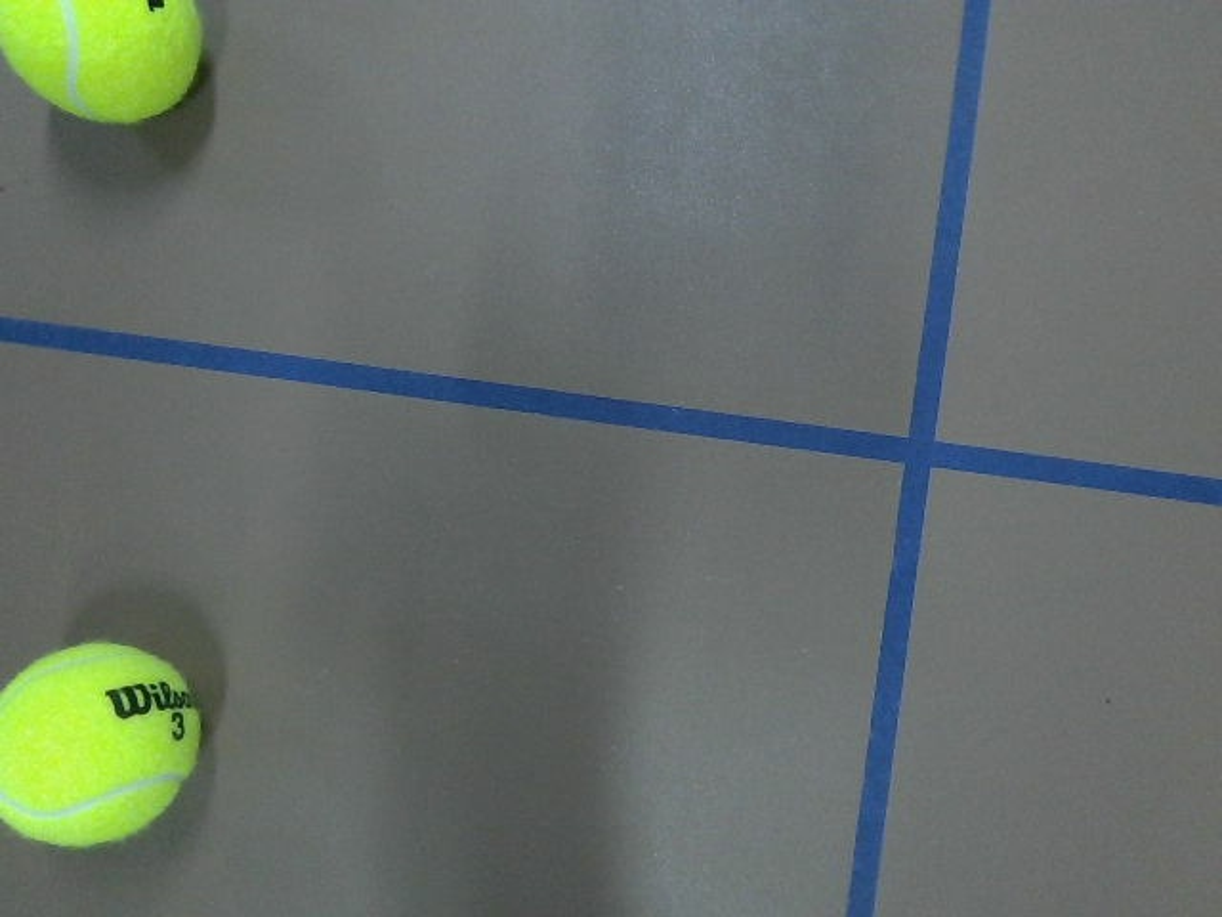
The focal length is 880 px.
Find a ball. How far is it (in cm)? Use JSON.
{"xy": [100, 721], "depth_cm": 29.4}
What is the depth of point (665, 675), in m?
0.345
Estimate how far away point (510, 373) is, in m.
0.353
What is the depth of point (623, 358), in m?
0.351
